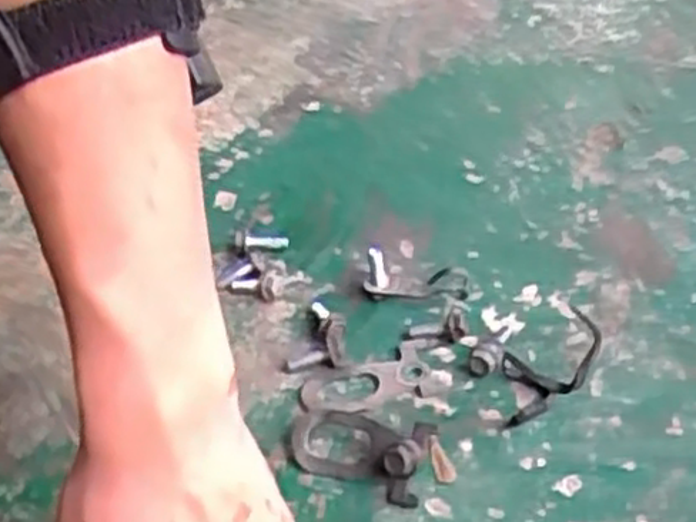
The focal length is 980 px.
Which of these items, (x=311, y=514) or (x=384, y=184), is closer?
(x=311, y=514)

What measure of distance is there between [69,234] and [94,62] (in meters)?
0.05

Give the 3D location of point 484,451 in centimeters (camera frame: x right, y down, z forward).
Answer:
(6.9, 9.7, 49.6)

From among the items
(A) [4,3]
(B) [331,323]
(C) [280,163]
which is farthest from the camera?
(C) [280,163]

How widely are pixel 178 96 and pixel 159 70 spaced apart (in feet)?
0.04

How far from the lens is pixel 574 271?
1.917 feet

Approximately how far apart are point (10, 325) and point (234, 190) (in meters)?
0.18

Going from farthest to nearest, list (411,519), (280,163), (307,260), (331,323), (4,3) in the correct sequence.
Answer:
(280,163)
(307,260)
(331,323)
(411,519)
(4,3)

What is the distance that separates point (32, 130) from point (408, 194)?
0.38 meters

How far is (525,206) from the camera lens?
645 millimetres

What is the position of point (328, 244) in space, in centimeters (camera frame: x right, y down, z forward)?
(-1.2, -1.1, 63.5)

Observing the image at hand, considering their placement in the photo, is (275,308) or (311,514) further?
(275,308)

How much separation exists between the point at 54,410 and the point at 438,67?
16.40 inches

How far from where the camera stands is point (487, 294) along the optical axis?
0.59 metres

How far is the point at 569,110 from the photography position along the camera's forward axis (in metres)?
0.72

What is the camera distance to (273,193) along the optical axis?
0.69m

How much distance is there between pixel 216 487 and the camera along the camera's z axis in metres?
0.34

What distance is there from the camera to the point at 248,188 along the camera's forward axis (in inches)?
27.63

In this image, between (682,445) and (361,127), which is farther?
(361,127)

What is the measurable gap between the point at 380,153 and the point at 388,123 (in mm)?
44

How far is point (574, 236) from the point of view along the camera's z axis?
24.25 inches

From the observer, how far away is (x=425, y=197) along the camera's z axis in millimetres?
649

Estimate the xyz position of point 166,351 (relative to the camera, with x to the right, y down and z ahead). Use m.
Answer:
(-0.058, 0.029, 0.320)
